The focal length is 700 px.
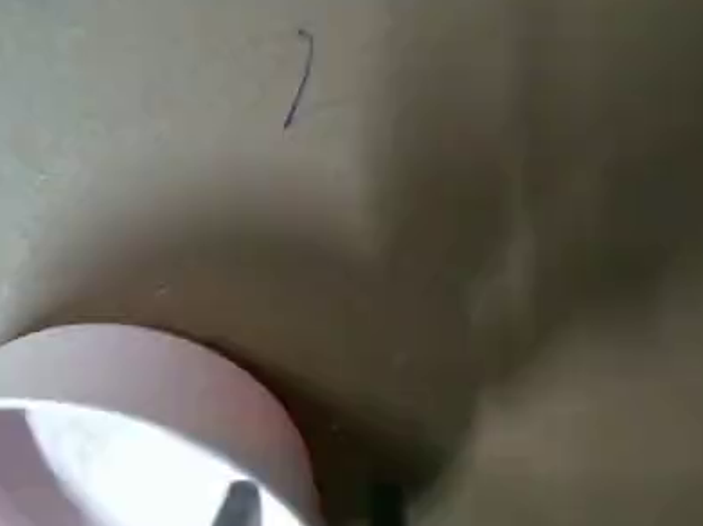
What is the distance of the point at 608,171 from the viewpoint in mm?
150

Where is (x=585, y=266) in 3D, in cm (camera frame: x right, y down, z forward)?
(5.4, 0.1, 16.1)

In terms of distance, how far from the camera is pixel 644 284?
0.16m

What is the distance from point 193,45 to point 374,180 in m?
0.05

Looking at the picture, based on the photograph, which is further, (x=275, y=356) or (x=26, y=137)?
(x=275, y=356)

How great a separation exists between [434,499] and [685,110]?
12.2 centimetres

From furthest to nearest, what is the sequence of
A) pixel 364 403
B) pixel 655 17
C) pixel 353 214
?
pixel 364 403, pixel 353 214, pixel 655 17

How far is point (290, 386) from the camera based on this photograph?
0.18 meters

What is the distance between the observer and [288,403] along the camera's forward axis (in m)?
0.18

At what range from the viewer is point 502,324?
16.9cm

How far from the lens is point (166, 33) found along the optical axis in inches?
5.49

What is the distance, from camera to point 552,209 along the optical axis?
15.4cm

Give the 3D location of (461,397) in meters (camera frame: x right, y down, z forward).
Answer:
(0.028, 0.035, 0.180)

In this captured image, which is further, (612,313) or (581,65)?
(612,313)

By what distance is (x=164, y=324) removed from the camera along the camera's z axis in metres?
0.17

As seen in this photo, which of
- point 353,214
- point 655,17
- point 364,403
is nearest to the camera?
point 655,17

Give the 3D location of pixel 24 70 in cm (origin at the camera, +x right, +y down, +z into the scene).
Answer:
(-6.8, -4.0, 14.4)

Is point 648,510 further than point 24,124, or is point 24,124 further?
point 648,510

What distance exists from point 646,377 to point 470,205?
0.07 m

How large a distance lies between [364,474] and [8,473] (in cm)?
9.7

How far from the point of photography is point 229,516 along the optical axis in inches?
5.30

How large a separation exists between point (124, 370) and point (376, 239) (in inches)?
2.41
